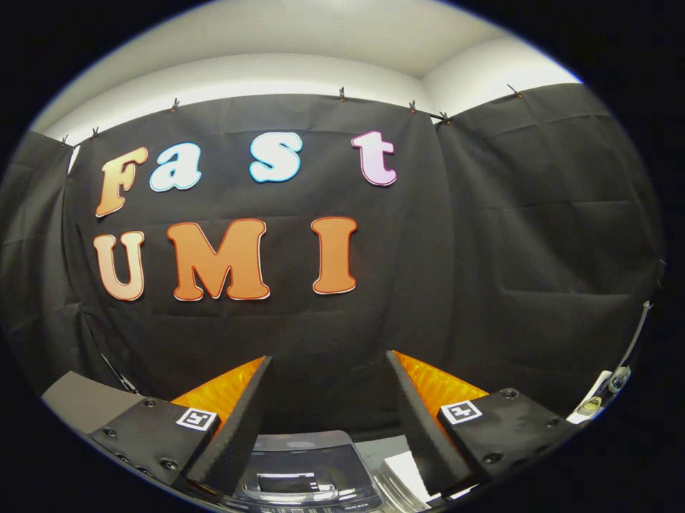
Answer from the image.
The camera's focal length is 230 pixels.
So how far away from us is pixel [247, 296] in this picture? approx. 806mm
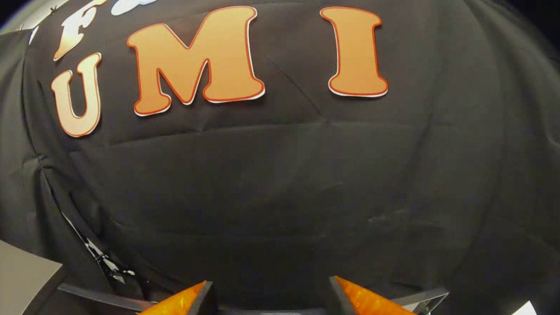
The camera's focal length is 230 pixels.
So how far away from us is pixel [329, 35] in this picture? approx. 544mm
